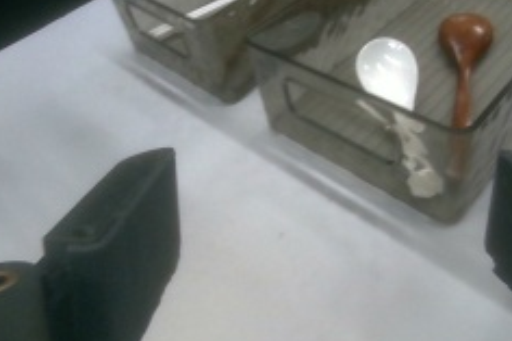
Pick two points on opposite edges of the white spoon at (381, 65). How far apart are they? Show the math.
Physical size ~ 4.7 cm
Edge pixels: (356, 55), (417, 80)
Size in the image = sqrt((417 - 356)**2 + (80 - 55)**2) = 66 px
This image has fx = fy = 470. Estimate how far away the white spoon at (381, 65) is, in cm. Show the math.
Distance from the camera = focal length * physical size / size in the image = 470 * 4.7 / 66 = 33.5 cm
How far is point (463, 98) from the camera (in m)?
0.319
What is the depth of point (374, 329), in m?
0.233
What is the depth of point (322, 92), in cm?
26.4
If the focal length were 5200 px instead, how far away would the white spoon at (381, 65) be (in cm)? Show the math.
Distance from the camera = focal length * physical size / size in the image = 5200 * 4.7 / 66 = 370.3 cm
